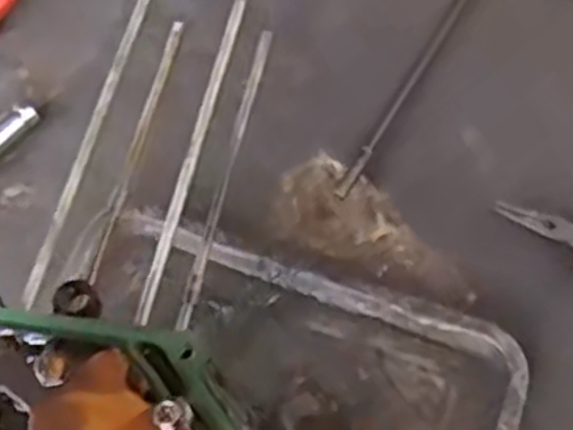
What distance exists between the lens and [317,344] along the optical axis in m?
0.62

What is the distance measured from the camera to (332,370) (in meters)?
0.61

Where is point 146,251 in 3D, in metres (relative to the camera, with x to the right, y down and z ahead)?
(-0.106, 0.028, 0.645)

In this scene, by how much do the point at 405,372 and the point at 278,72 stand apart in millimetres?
286

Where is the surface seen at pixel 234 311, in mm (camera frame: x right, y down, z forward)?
(-38, 72, 624)

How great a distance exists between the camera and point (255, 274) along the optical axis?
2.087 feet

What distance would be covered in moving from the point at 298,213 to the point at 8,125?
0.25 m

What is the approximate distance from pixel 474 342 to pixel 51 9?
504 millimetres

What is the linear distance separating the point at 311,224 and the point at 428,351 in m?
0.14

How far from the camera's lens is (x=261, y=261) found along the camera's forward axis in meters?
0.64

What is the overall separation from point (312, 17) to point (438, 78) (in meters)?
0.13

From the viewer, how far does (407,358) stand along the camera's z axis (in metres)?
0.60

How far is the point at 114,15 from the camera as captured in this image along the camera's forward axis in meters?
0.79

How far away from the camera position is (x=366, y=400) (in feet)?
1.95

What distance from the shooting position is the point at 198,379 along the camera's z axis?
292 millimetres

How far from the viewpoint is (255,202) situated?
2.215ft

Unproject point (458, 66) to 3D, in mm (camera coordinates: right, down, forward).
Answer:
(150, -129, 718)

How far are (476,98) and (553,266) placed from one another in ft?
0.52
